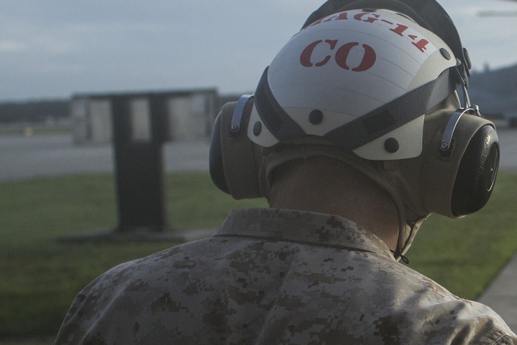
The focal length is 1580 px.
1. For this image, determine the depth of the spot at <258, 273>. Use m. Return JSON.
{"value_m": 1.27}
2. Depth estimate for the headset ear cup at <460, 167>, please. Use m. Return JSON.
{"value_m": 1.44}
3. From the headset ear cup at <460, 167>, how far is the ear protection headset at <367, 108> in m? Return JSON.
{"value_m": 0.15}
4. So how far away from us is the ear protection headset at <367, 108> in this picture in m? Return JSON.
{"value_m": 1.33}
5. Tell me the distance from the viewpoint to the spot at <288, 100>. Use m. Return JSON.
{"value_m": 1.35}
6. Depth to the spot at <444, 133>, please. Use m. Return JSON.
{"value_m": 1.41}
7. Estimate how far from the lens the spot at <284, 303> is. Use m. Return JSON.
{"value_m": 1.24}
